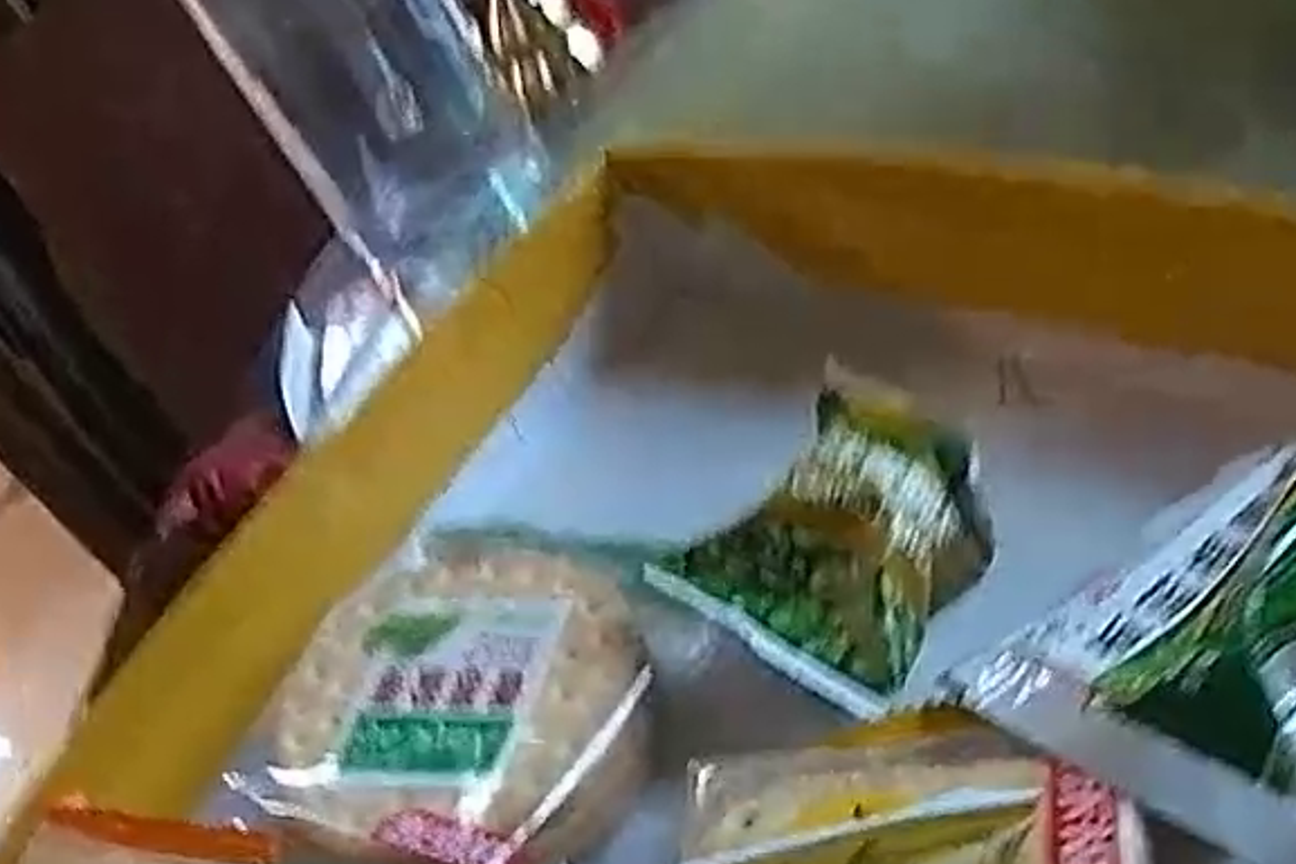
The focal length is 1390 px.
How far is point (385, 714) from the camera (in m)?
0.240
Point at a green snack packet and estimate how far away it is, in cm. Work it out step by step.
Pixel: (838, 573)
Edge pixels: (753, 653), (924, 416)
Size in pixels = sqrt((924 - 753)**2 + (653 - 416)**2) = 292 px
Actual size ~ 5.1 cm
Depth = focal length * actual size / size in pixels = 1390 * 5.1 / 292 = 24.3 cm
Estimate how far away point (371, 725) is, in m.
0.239
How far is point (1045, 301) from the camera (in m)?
0.266
